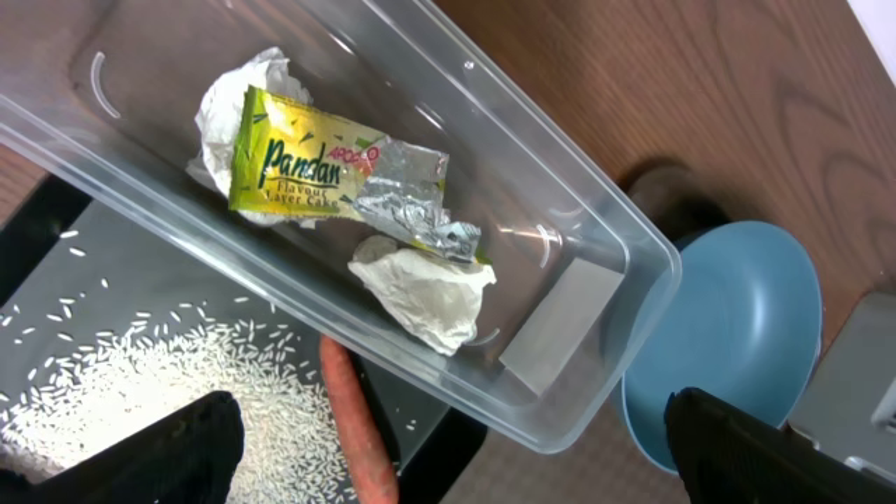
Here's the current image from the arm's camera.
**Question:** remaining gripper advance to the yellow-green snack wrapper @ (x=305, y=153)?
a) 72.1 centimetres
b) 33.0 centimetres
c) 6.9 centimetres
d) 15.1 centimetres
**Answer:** d

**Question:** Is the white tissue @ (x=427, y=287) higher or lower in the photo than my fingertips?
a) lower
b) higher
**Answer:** b

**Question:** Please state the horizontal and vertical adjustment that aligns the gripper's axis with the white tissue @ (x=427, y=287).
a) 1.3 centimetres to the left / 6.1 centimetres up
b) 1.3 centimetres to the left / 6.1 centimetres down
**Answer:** b

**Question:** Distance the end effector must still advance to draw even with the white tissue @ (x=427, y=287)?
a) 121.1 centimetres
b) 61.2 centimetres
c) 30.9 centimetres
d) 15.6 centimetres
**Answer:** d

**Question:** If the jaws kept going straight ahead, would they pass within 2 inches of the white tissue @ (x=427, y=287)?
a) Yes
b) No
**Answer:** b

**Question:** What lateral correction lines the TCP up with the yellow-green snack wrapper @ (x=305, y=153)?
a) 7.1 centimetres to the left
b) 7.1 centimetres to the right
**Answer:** a

